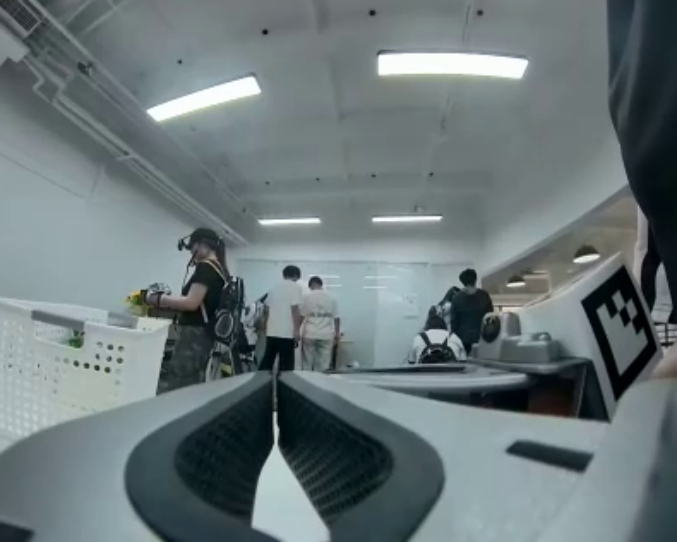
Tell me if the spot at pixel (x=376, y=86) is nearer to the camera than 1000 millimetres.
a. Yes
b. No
b.
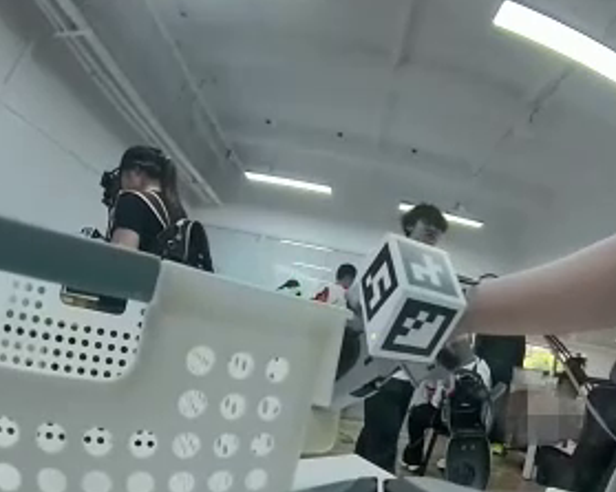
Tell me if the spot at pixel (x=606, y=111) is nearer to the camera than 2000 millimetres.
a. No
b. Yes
a.
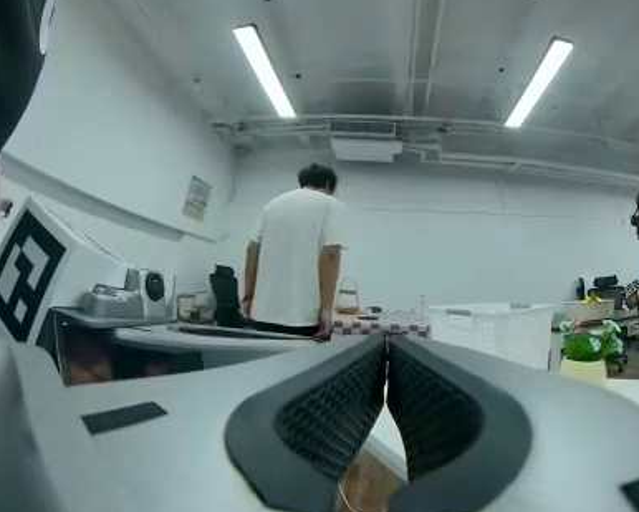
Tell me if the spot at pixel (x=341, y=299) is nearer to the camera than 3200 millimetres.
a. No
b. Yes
b.
